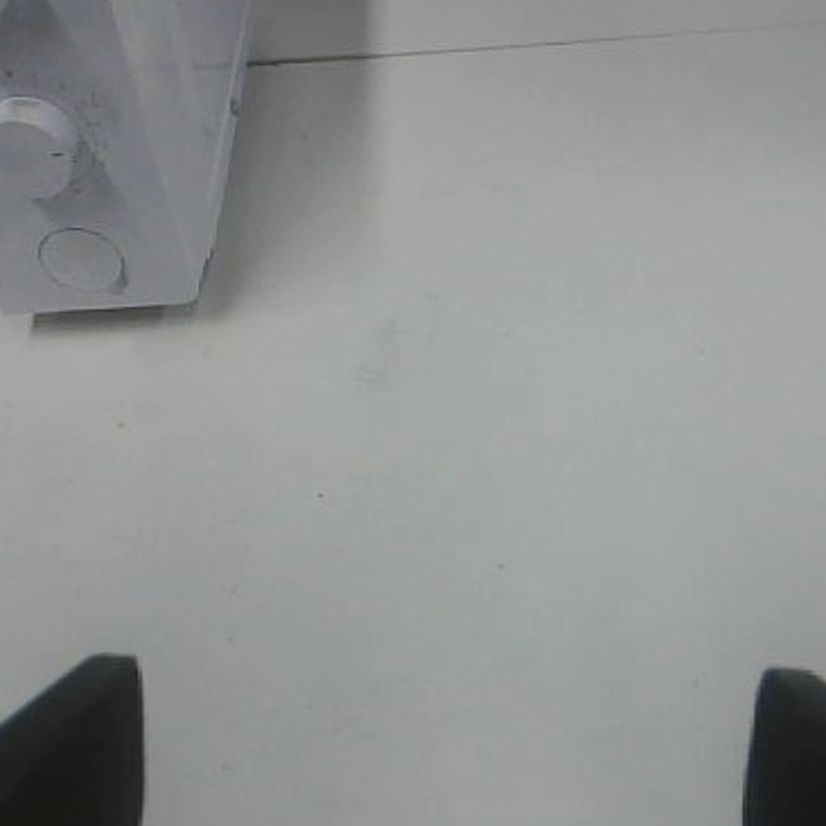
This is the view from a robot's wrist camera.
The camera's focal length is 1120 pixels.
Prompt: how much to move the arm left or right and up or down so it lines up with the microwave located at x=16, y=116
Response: Approximately 16.3 centimeters left and 3.5 centimeters up.

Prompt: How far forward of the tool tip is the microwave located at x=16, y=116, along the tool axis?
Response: Still 36.0 centimeters.

